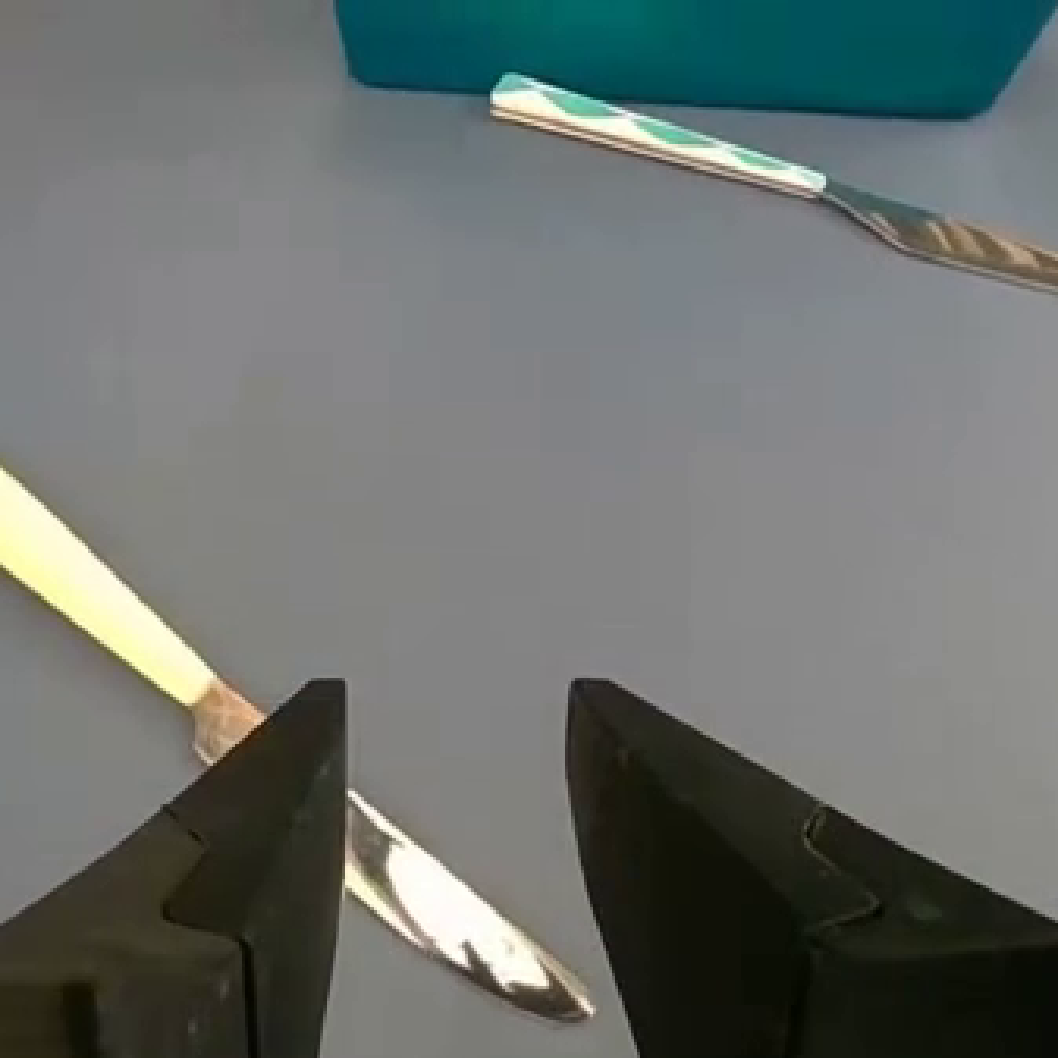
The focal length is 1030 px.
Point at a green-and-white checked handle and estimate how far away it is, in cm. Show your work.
Location: (525, 98)
Endpoints: (491, 92), (825, 180)
Apparent size = √((825 − 491)² + (180 − 92)²) = 345 px
True size ≈ 12.0 cm
Distance = focal length × true size / apparent size = 1030 × 12.0 / 345 = 35.8 cm
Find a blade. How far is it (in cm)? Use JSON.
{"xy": [937, 237], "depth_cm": 32.4}
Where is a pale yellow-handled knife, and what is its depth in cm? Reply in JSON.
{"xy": [406, 890], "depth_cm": 21.4}
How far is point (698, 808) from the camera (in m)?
0.08
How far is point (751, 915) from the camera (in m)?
0.07
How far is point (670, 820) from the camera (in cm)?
8.1
